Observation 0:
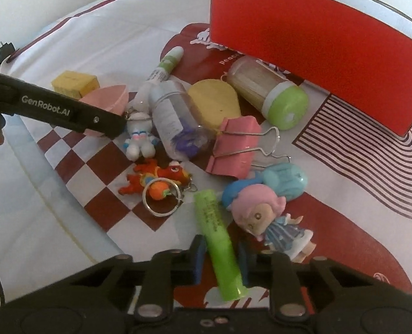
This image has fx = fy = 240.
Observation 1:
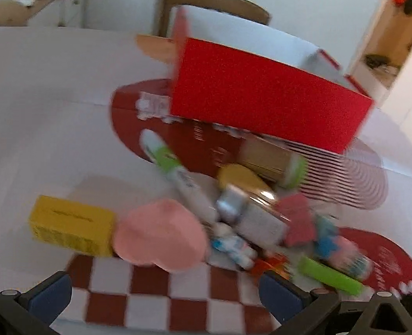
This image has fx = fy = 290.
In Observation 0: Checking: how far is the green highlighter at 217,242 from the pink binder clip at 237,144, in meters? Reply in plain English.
Around 0.078 metres, point to point.

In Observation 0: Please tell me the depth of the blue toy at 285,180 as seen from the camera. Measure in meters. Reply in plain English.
I'd say 0.169 metres.

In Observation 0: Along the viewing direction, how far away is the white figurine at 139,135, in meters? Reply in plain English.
Somewhere near 0.202 metres.

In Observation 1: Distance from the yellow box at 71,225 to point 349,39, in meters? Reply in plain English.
Estimated: 1.469 metres.

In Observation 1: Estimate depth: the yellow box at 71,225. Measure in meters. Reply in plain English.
Around 0.207 metres.

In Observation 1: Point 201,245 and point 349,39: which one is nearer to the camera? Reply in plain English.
Pretty sure it's point 201,245.

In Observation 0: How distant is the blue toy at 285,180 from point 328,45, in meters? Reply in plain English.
The distance is about 0.155 metres.

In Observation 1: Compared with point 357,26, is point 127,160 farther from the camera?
Nope

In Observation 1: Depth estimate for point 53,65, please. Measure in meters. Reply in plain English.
It's 0.408 metres away.

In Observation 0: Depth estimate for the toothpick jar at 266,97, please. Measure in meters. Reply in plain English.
The toothpick jar at 266,97 sits about 0.206 metres away.

